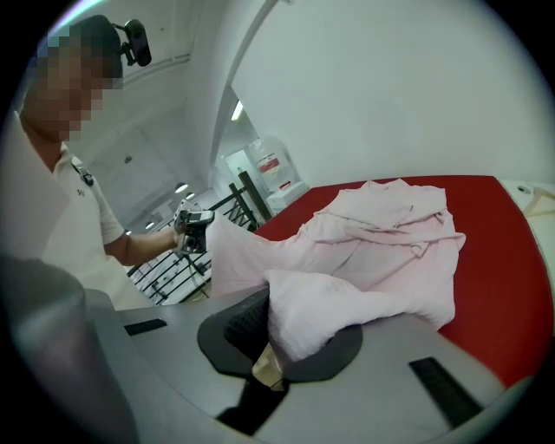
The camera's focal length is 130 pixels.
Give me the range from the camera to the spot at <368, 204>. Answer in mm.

It's about 476 millimetres away.

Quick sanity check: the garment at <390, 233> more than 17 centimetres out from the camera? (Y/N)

Y.

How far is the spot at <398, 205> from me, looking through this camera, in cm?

Estimated at 35.4 centimetres.

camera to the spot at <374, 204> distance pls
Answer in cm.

Depth: 45.5 centimetres.

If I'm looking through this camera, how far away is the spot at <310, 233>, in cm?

Approximately 49.7 centimetres.

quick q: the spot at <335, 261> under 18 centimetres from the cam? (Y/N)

N.

